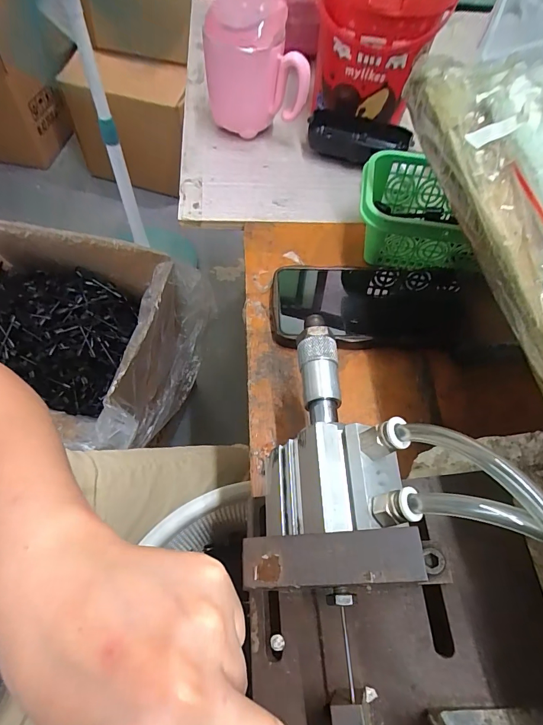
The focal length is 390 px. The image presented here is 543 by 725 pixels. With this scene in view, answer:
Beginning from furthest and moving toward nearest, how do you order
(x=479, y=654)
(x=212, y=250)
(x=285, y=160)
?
(x=212, y=250), (x=285, y=160), (x=479, y=654)

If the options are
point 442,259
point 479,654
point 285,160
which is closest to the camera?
point 479,654

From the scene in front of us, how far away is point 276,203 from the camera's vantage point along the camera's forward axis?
416 millimetres

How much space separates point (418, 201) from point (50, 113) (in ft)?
5.379

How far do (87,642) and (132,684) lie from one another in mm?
21

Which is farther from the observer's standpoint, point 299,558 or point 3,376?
point 3,376

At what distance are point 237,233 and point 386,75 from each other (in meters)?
0.924

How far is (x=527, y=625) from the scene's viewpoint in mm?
172

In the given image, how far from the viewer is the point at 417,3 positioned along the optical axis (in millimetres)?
387

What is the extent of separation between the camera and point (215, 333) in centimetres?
112.1

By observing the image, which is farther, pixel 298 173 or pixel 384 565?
pixel 298 173

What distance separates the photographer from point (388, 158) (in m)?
0.369

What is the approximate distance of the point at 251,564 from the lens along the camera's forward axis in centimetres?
14.5

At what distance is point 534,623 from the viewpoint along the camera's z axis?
0.174 metres

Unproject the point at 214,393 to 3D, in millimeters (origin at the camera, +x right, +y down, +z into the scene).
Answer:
(-175, 109, 1162)

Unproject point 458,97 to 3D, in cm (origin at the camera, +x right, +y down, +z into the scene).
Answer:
(11.0, -15.2, 25.8)

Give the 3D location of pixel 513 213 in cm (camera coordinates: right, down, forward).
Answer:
(11.6, -6.8, 20.1)

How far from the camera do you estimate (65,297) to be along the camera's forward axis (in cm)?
78.0

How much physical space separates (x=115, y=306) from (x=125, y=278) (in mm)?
62

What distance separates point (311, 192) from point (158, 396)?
0.519 meters

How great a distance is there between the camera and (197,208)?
404 mm

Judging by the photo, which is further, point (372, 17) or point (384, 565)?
point (372, 17)

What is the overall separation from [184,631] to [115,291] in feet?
2.714
